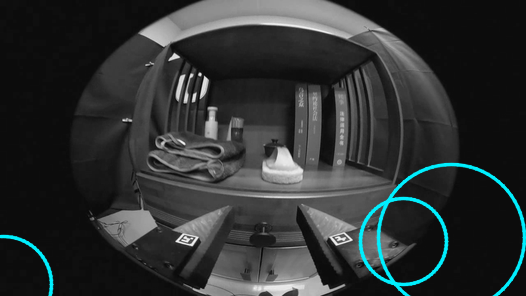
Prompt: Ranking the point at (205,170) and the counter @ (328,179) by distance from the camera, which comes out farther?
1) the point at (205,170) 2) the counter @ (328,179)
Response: 2)

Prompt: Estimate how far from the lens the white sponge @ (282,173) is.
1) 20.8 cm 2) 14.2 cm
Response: 1)

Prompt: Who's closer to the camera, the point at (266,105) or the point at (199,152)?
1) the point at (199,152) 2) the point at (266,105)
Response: 1)

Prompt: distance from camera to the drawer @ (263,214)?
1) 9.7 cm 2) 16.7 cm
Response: 2)

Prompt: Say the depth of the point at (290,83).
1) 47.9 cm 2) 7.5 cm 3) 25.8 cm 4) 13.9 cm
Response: 1)

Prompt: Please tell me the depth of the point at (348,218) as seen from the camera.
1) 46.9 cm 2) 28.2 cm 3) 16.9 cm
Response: 3)

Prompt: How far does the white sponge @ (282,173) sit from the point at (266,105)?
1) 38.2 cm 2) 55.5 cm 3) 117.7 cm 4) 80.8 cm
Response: 1)

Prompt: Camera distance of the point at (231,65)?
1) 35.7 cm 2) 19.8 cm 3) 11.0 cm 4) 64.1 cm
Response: 1)

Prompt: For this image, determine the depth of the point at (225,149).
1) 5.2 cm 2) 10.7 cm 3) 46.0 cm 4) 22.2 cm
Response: 4)

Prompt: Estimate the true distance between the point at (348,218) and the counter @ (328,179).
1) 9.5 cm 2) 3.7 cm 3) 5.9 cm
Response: 1)

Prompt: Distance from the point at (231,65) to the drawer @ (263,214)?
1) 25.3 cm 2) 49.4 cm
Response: 2)

